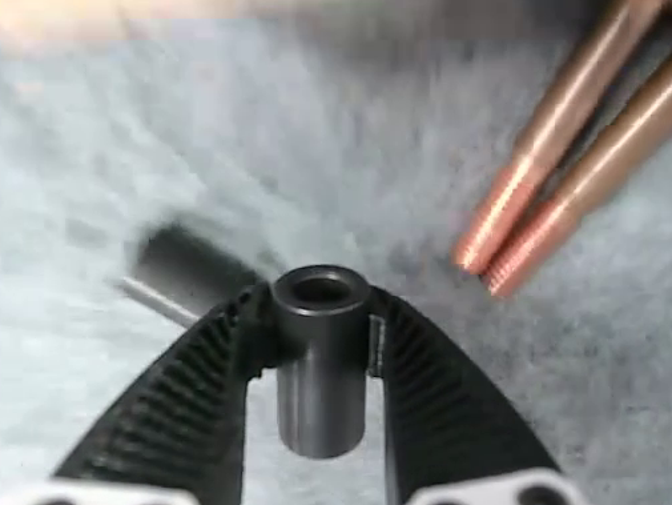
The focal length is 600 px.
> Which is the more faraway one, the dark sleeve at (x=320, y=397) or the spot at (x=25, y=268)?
spot at (x=25, y=268)
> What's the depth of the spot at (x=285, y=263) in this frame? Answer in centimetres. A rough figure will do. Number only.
16
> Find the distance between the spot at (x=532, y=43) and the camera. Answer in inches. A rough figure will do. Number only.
5
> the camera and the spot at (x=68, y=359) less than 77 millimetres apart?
No.
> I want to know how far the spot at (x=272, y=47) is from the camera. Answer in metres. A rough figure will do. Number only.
0.13
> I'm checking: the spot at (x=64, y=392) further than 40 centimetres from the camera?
No.
